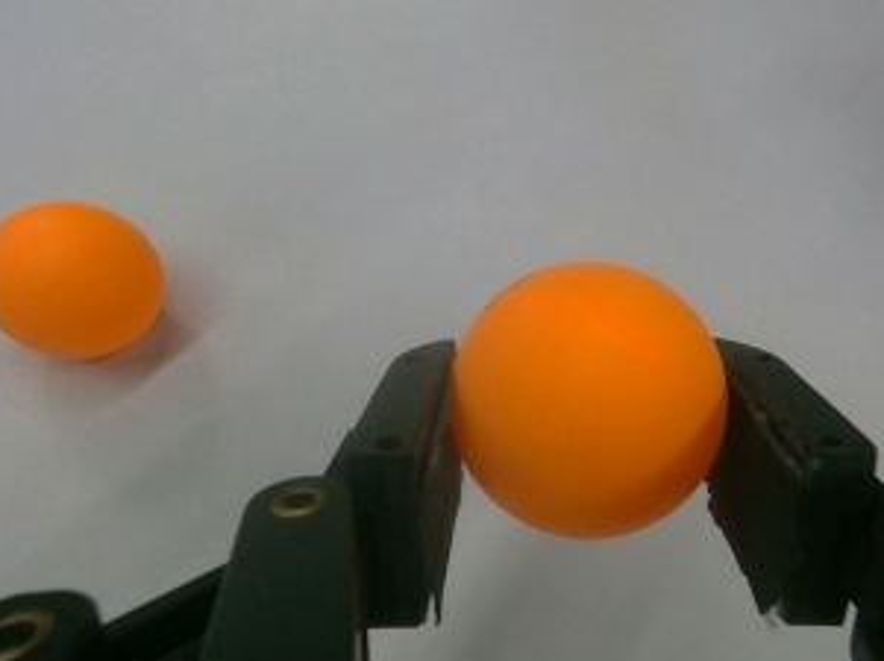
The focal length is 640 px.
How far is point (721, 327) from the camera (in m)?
0.22
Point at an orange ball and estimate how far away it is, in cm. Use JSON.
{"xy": [591, 374], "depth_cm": 6.7}
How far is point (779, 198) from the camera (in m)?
0.26
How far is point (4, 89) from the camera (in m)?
0.21
